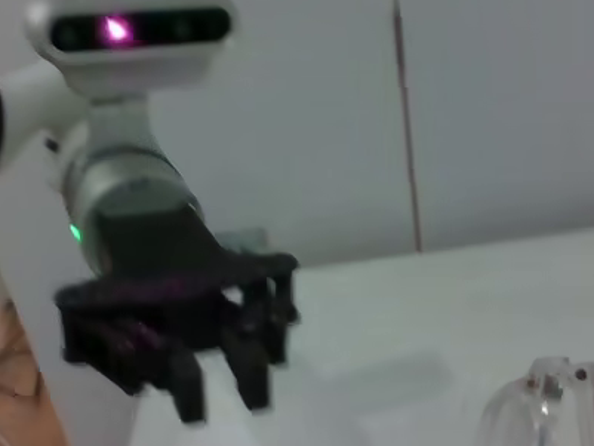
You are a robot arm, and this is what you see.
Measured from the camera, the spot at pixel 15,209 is 780 mm away.
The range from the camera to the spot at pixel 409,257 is 761 mm.
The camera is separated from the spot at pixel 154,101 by 728 mm.
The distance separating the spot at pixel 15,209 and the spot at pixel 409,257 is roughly 343 mm.
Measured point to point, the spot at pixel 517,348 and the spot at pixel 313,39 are 280 mm apart.
